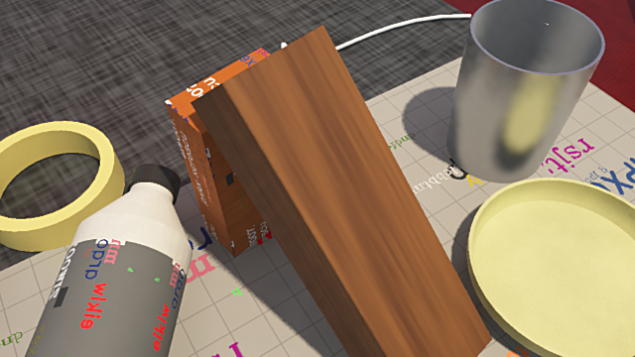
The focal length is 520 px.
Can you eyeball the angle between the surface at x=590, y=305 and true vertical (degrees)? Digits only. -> 90
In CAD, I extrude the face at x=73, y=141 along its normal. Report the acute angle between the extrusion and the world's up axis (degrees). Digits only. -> 90
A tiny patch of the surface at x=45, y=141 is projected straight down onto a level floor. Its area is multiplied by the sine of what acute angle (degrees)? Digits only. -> 0
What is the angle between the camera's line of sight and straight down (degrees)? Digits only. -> 39
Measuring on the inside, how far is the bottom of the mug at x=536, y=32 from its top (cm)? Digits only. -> 9.8
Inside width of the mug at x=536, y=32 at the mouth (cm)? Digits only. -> 7.3
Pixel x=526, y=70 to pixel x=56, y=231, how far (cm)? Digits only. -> 29.5
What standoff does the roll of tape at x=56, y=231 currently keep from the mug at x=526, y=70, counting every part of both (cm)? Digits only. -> 23.2
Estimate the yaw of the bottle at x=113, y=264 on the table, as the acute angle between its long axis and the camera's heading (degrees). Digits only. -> 5
